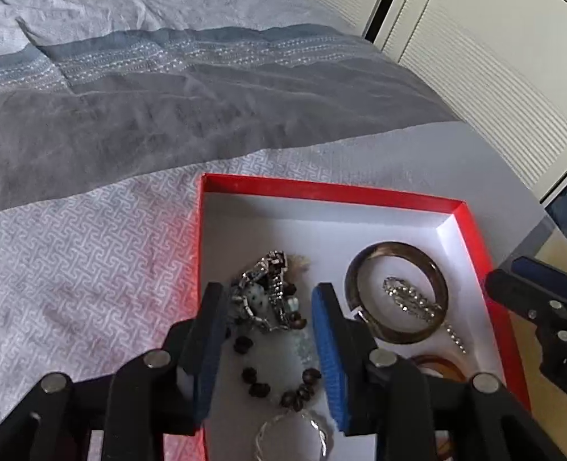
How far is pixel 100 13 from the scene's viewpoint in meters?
0.365

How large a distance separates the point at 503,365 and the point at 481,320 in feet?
0.132

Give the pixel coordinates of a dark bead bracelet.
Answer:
[275, 379]

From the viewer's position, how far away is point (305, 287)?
0.214 metres

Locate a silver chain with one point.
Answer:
(412, 299)

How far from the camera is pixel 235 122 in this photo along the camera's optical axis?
0.929 feet

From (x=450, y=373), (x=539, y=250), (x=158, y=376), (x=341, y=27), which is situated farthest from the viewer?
(x=341, y=27)

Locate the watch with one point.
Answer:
(261, 296)

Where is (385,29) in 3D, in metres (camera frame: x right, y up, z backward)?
(0.417, 0.789, -1.187)

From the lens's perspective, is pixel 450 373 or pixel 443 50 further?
pixel 443 50

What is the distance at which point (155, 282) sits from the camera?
18.8 centimetres

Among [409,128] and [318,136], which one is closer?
[318,136]

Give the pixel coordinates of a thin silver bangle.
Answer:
(295,441)

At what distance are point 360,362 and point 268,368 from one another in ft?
0.358

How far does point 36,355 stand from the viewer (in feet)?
0.458

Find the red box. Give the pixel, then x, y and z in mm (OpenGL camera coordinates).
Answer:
(332, 191), at (31, 25, -222)

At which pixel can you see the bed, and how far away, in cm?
[48, 160], 20.7 cm

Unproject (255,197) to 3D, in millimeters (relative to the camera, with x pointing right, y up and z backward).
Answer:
(-17, 20, -213)

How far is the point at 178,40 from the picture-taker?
36.1 cm

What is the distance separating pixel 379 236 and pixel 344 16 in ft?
4.625

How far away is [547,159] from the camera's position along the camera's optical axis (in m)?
0.825

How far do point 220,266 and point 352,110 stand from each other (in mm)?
246

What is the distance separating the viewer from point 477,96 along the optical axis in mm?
967
